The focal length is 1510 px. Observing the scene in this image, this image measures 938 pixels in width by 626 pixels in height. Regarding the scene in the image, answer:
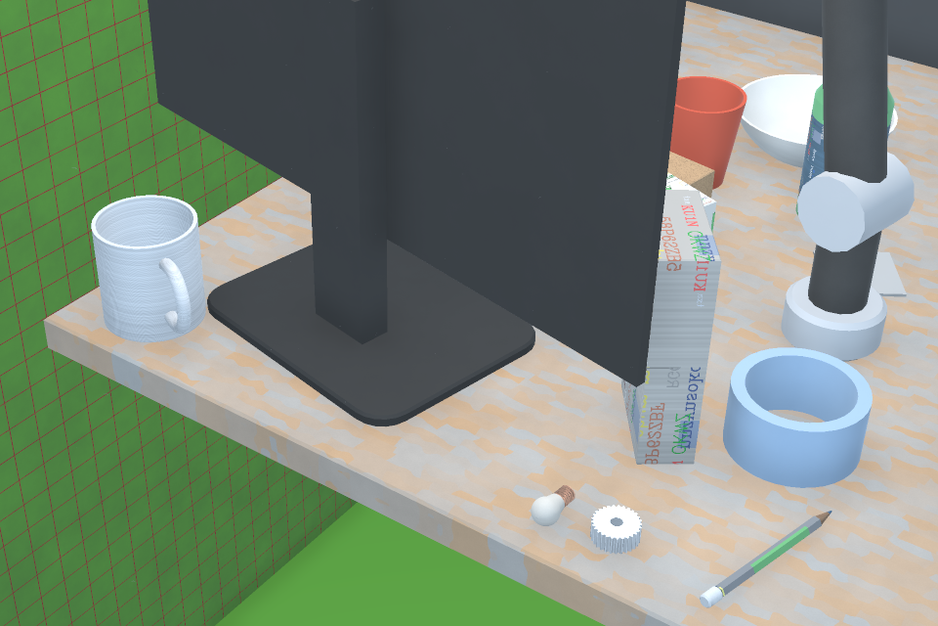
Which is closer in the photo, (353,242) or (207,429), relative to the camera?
(353,242)

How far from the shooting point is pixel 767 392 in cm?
107.6

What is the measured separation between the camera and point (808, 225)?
109.9 cm

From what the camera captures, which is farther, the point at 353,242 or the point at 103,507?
the point at 103,507

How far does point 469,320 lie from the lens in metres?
1.155

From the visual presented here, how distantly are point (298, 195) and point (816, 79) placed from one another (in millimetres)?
511

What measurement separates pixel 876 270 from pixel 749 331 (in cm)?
14.6

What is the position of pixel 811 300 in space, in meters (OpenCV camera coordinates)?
(0.258, -0.009, 1.140)

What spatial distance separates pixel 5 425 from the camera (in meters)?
1.638

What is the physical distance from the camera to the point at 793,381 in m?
1.073

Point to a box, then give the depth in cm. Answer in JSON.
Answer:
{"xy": [676, 336], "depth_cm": 97.3}

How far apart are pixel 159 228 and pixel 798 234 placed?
0.534 metres

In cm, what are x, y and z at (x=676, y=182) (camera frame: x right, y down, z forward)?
(15.9, -10.0, 115.8)

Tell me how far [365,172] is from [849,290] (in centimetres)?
36.8

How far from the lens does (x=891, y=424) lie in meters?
1.076

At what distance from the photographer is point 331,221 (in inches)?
43.00

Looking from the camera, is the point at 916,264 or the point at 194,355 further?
the point at 916,264

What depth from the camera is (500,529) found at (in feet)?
3.203
